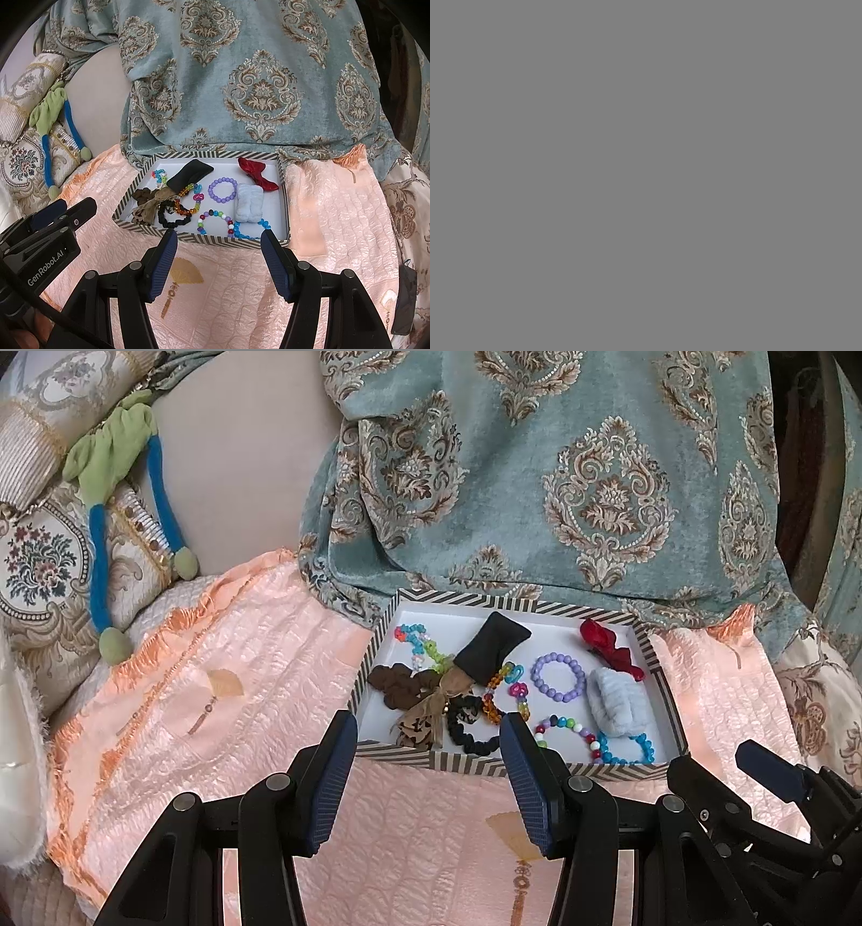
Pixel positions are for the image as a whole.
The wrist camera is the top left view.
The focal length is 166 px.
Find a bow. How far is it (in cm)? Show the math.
Position in the image: (258, 172)
Endpoints: (245, 158), (275, 190)
Size in pixels = sqrt((275 - 245)^2 + (190 - 158)^2) = 44 px
Actual size: about 9.3 cm
Distance = focal length * actual size / size in pixels = 166 * 9.3 / 44 = 35.1 cm
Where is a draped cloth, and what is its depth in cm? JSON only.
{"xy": [255, 88], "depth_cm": 37.0}
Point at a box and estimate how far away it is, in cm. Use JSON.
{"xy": [203, 238], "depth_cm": 24.9}
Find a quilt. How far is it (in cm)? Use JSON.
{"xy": [335, 204], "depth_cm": 28.5}
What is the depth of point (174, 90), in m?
0.395
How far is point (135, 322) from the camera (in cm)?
4.0
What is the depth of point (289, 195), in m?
0.292
